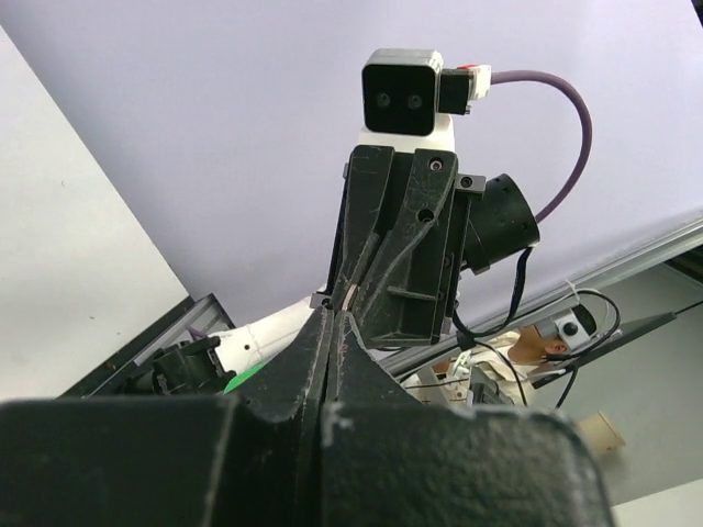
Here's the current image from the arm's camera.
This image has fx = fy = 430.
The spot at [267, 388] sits 3 inches from the camera.
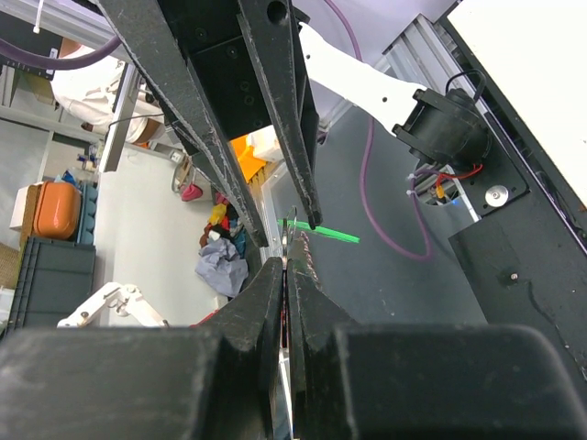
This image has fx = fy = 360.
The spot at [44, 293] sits 70 inches from the camera.
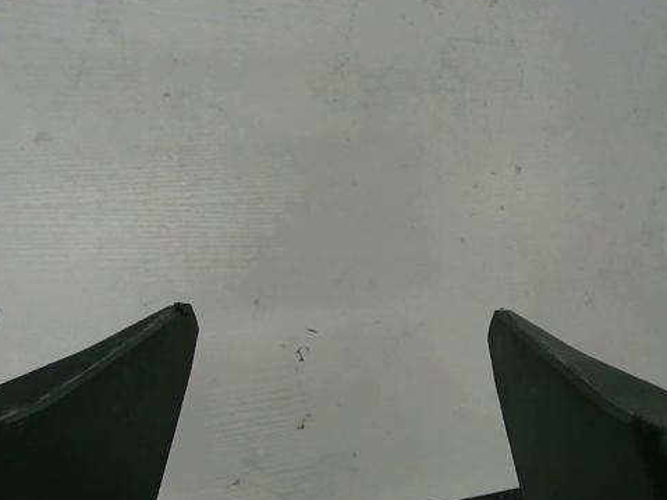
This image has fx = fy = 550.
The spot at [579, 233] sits 15 inches from the camera.
